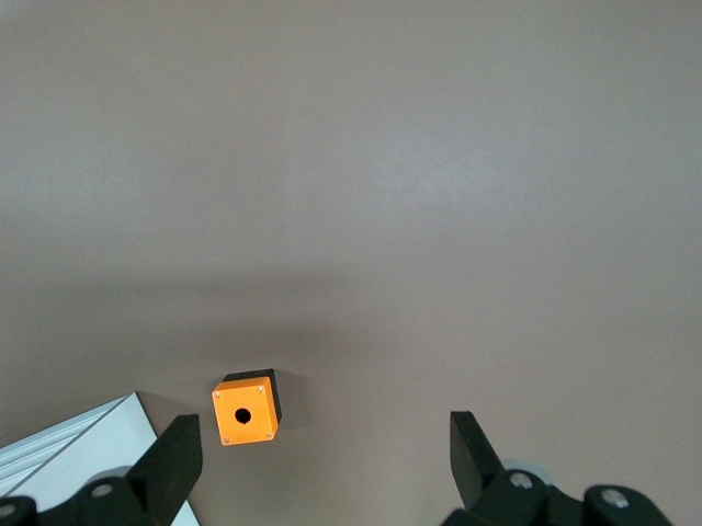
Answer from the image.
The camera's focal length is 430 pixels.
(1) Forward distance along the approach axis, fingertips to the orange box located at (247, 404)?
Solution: 15.0 inches
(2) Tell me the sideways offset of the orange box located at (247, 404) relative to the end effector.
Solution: left by 5.0 inches
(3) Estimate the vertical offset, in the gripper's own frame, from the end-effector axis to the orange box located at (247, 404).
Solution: down by 6.7 inches
